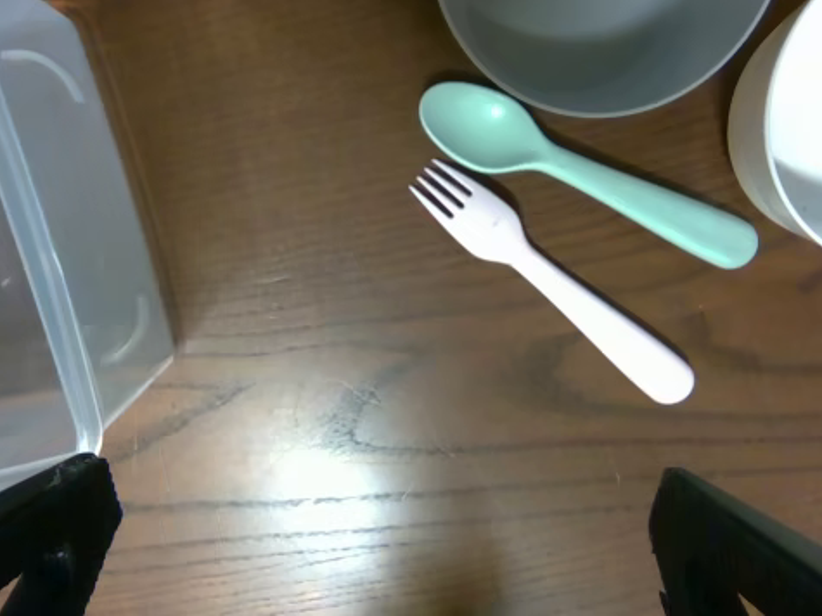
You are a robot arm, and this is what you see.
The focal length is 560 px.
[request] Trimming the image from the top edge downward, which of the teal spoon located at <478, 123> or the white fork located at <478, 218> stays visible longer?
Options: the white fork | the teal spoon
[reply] the white fork
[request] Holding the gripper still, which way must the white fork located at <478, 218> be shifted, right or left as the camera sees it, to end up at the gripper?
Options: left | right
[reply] left
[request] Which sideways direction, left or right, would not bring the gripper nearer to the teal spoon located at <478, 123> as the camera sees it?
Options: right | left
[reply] left
